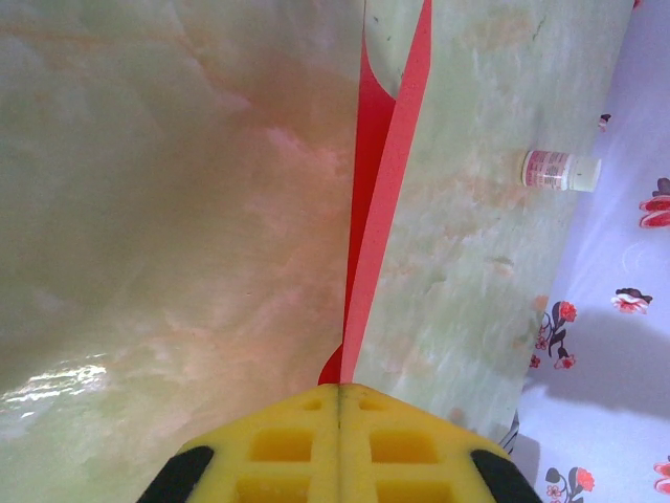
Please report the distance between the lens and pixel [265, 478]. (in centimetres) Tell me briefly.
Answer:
About 5.8 centimeters.
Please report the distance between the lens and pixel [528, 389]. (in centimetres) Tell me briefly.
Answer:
About 66.1 centimeters.
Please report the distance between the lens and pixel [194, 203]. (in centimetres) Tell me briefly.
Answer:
About 10.7 centimeters.
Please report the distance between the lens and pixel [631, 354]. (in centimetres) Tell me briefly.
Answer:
About 58.0 centimeters.
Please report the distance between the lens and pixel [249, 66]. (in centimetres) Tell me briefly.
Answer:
About 11.0 centimeters.
